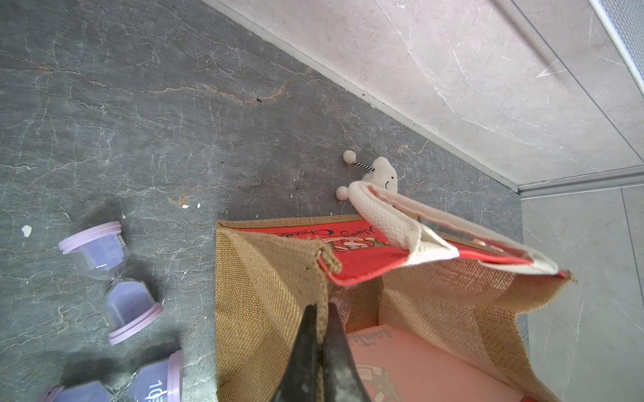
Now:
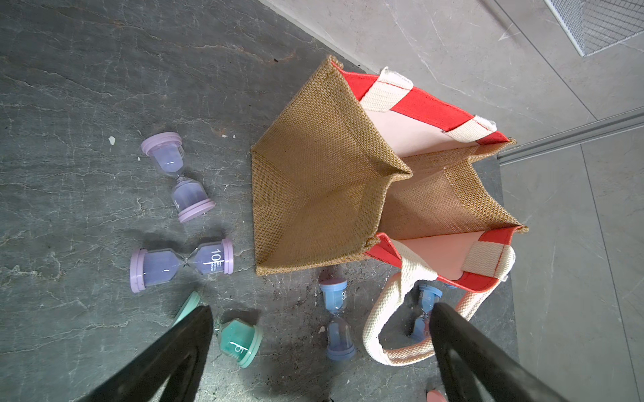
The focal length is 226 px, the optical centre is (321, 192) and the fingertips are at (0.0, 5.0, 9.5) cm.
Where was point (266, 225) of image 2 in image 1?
[228, 341]
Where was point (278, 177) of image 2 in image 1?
[243, 279]
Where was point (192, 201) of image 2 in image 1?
[130, 316]
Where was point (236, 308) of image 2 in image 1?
out of view
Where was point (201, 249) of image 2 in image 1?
[138, 375]
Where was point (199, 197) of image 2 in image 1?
[140, 308]
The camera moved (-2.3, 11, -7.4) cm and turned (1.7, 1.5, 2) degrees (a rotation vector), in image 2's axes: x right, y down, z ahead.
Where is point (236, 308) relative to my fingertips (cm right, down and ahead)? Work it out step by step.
Same point in image 1: out of view, so can't triangulate
Estimated depth ≈ 30.7 cm
Right of the camera ≈ -11.6 cm
Down from the camera ≈ 14.8 cm
Offset = (right, down, depth) - fingertips = (-11.6, 14.8, 30.7) - (0.0, 5.0, 9.5) = (-11.6, 9.8, 21.2) cm
Between the fingers? no
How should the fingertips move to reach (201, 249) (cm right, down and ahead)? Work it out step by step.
Same point in image 1: (138, 375)
Lens distortion: small
With the camera's turn undone = (138, 375) rotated by (-1.7, -1.5, -2) degrees = (130, 397)
Parallax in y = 397 - 249 = 148 px
Pixels from centre = 397 - 192 = 205 px
Depth = (focal length × move down - pixels from centre × move ahead) / parallax = (226 × 11 - 205 × (-7.4)) / 148 = (2486 - (-1517)) / 148 = 4003 / 148 = 27.0 cm
Right of the camera ≈ -14.3 cm
Down from the camera ≈ 6.5 cm
Offset = (right, down, depth) - fingertips = (-14.3, 6.5, 27.0) - (0.0, 5.0, 9.5) = (-14.3, 1.5, 17.5) cm
Between the fingers? no
